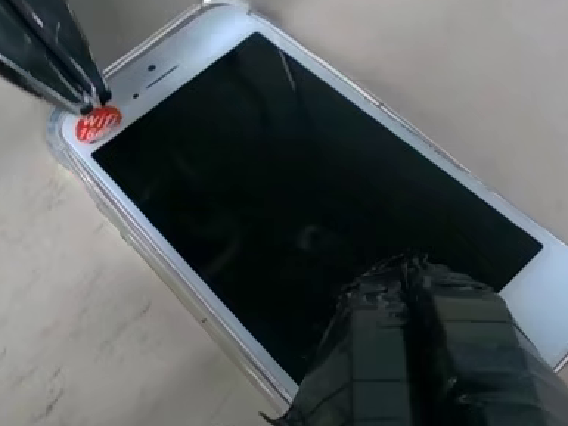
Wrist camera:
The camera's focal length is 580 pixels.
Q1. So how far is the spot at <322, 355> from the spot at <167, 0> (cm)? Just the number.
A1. 11.2

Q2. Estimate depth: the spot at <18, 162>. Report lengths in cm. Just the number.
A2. 13.9

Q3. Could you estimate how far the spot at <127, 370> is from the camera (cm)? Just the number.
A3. 11.3

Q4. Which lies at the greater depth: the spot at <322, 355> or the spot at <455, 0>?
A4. spot at <455, 0>

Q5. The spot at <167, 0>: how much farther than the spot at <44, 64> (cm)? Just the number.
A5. 3.2

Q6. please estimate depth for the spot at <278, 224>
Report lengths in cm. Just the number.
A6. 11.4

